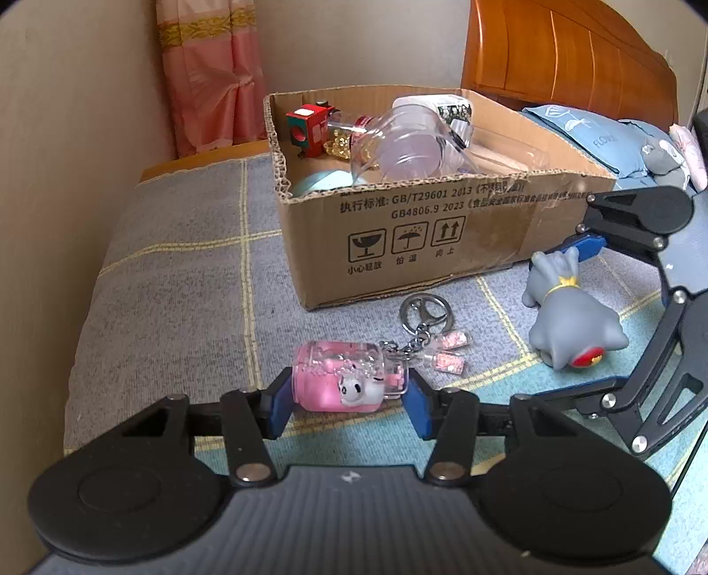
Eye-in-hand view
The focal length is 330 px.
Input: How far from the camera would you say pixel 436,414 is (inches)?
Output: Maybe 4.1 inches.
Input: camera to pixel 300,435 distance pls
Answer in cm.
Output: 14.6 centimetres or so.
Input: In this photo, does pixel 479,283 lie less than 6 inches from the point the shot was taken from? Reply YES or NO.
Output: NO
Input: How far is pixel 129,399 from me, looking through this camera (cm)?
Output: About 14.7 centimetres from the camera.
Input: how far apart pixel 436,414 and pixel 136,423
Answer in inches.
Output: Just about 3.7 inches.
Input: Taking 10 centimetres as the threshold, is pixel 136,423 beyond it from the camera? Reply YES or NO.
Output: NO
